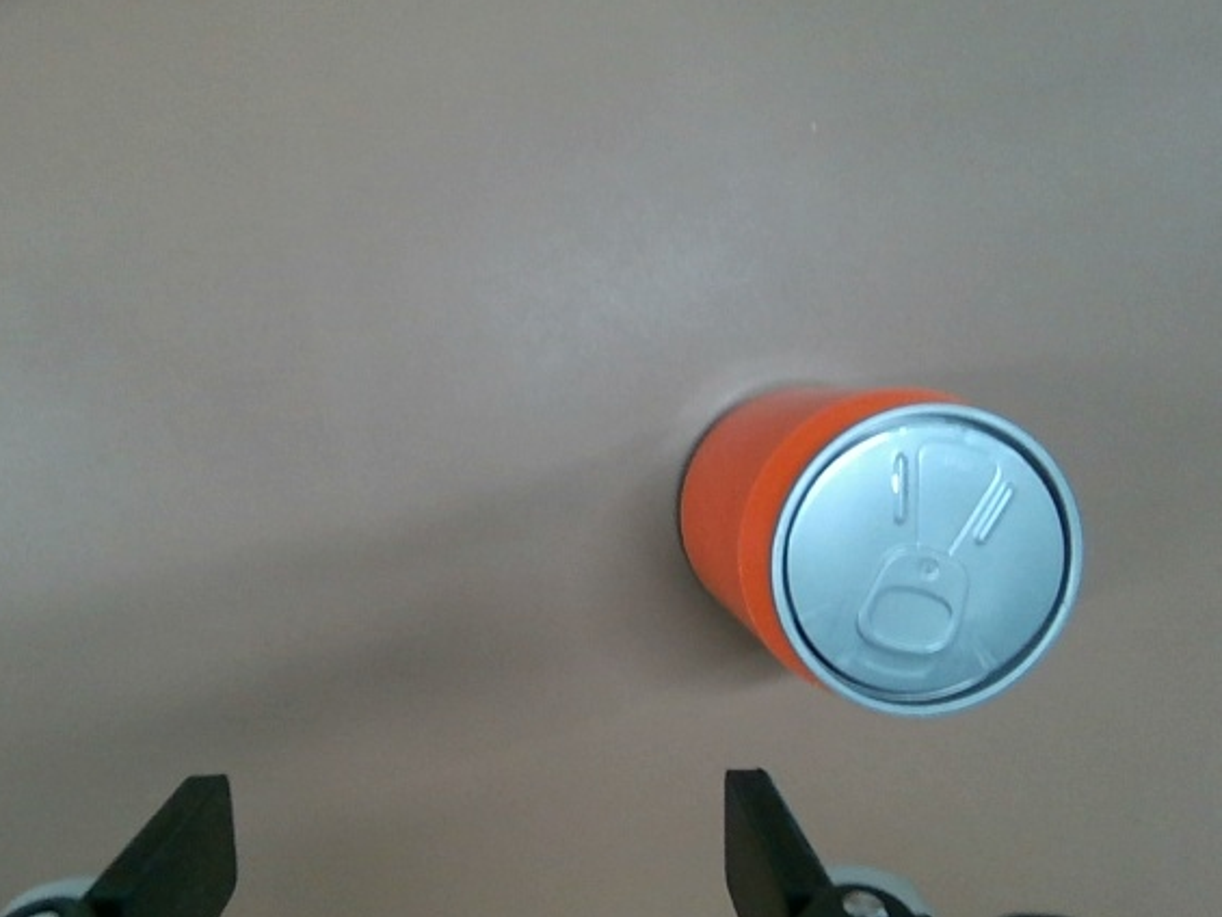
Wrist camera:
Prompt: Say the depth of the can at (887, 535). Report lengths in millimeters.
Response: 434 mm

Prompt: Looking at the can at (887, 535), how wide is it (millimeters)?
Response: 167 mm

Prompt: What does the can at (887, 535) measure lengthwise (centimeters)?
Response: 24.3 cm

